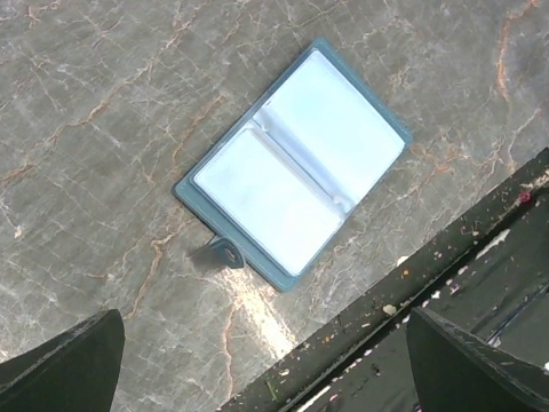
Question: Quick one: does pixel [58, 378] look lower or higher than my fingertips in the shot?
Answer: lower

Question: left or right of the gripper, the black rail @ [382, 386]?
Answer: right

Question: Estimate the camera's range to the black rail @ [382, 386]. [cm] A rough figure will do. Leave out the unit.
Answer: 36

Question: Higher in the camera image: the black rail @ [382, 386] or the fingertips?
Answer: the fingertips

